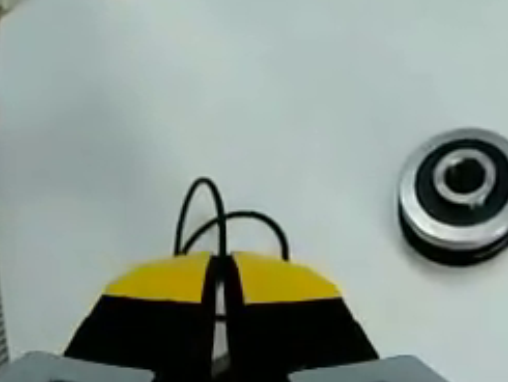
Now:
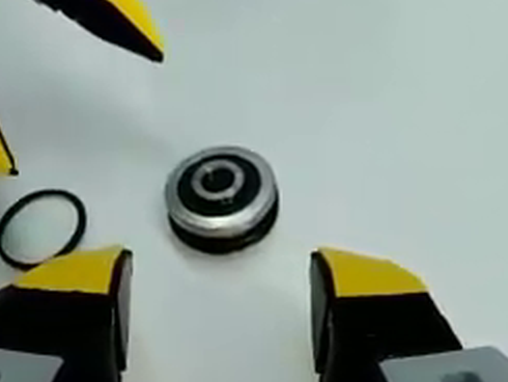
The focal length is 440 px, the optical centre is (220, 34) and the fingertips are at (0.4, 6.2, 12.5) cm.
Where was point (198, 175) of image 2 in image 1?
[440, 168]
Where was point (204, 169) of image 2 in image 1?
[446, 161]
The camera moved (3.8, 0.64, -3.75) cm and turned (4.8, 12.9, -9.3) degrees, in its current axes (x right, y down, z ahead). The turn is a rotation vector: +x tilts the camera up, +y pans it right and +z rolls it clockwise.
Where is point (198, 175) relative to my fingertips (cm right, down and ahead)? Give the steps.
Same point in image 1: (440, 168)
Lens distortion: too large to triangulate
Estimated depth ≈ 16.1 cm
Right of the camera ≈ -0.9 cm
Down from the camera ≈ 5.3 cm
Offset = (right, down, depth) − fingertips = (-0.9, 5.3, 16.1) − (0.4, 6.2, 12.5) = (-1.3, -0.9, 3.6) cm
Between the fingers? no
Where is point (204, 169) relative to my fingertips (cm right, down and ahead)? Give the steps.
Same point in image 1: (446, 161)
Lens distortion: too large to triangulate
Estimated depth ≈ 16.3 cm
Right of the camera = (x − centre x) × depth / focal length = (204 − 220) × 16.3 / 440 = -0.6 cm
Down from the camera = (y − centre y) × depth / focal length = (169 − 34) × 16.3 / 440 = 5.0 cm
Offset = (right, down, depth) − fingertips = (-0.6, 5.0, 16.3) − (0.4, 6.2, 12.5) = (-1.0, -1.2, 3.8) cm
Between the fingers? no
